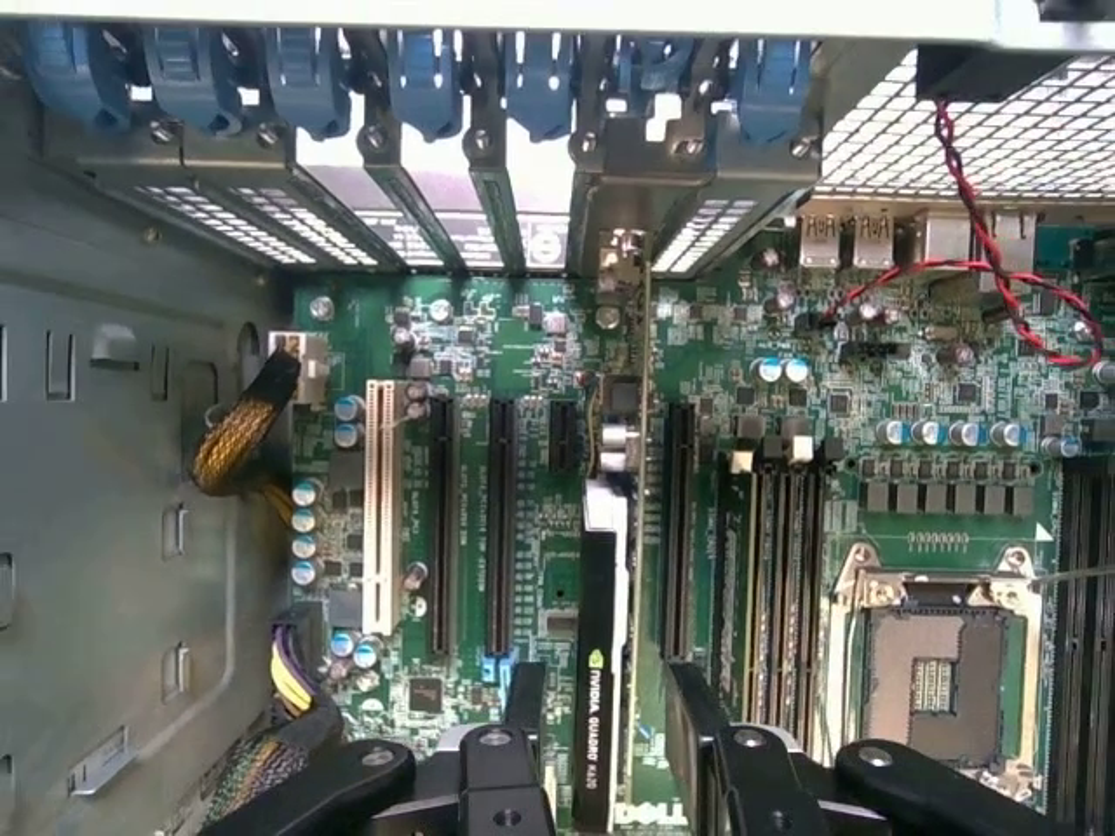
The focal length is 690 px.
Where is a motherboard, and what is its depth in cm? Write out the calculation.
Location: (845, 492)
Opposite edges: (291, 562), (1082, 507)
Size in the image = √((1082 - 291)² + (562 - 507)²) = 793 px
Real size ≈ 28.1 cm
Distance = focal length · real size / size in the image = 690 · 28.1 / 793 = 24.5 cm
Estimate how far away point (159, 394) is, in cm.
17.4
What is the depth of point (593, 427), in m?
0.242
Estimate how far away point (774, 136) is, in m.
0.125
